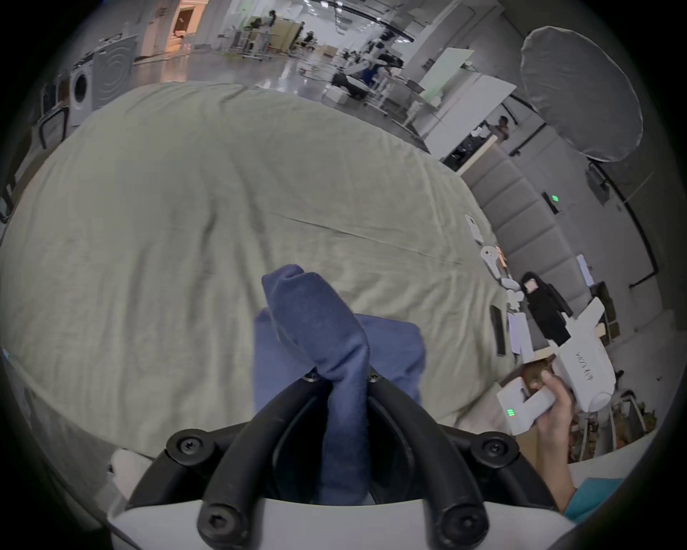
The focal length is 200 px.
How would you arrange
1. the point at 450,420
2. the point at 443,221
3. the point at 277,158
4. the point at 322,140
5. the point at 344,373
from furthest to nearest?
1. the point at 443,221
2. the point at 322,140
3. the point at 277,158
4. the point at 450,420
5. the point at 344,373

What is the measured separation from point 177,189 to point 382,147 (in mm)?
699

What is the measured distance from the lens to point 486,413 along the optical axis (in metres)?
0.342

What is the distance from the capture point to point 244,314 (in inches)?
9.06

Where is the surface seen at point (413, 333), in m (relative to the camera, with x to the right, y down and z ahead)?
(0.124, 0.102, 0.341)

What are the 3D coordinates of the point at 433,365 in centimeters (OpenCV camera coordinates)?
(16.9, 16.7, 33.7)

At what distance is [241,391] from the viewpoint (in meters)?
0.187

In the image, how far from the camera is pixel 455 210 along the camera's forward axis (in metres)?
0.713

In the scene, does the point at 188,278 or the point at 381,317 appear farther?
the point at 381,317

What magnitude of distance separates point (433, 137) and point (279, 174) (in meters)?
3.402

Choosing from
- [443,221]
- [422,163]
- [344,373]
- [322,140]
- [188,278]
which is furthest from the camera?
[422,163]

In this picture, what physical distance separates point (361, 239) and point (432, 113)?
3.934 metres

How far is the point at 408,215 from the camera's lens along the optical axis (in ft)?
1.674

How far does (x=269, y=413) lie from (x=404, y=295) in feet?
1.116

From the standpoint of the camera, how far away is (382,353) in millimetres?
282

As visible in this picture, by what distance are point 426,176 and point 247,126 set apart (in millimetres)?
679

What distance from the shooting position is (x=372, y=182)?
50.0cm

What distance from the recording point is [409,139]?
2.720 metres

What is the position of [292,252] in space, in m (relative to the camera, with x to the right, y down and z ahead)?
(-0.077, -0.036, 0.299)

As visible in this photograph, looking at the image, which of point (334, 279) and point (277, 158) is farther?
point (277, 158)

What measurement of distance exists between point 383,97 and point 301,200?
438.1cm

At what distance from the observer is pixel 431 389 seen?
0.310 metres
